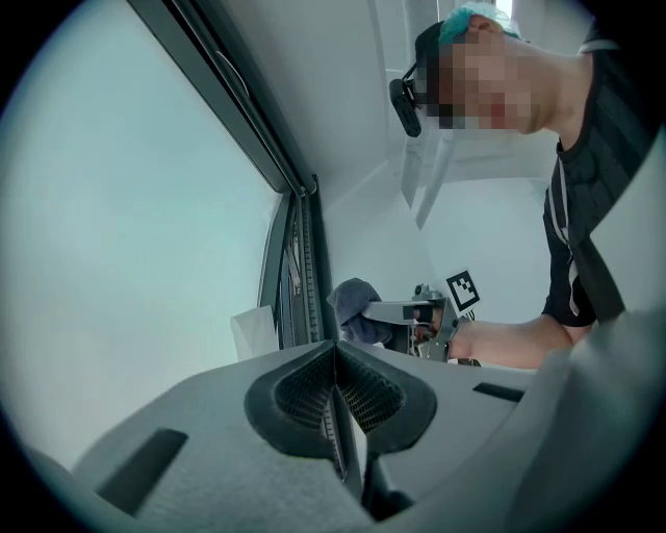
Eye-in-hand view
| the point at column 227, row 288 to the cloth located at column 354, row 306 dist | 0.243 m |
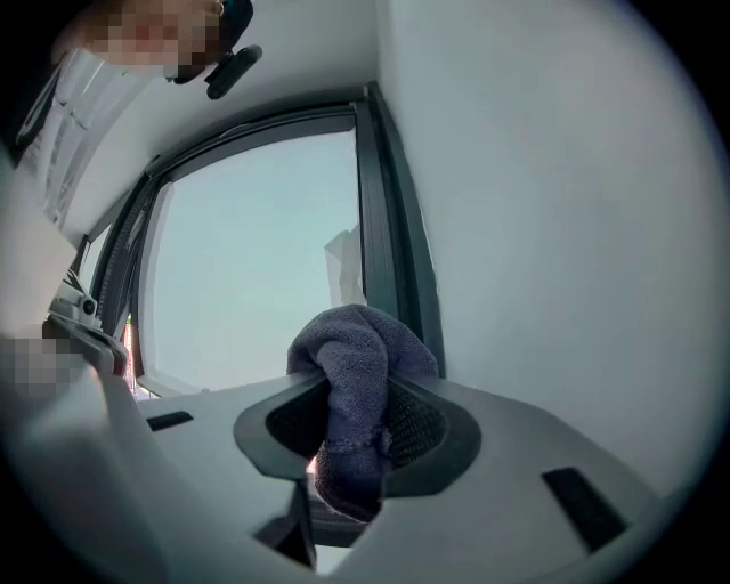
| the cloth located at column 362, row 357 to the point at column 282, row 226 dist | 0.381 m |
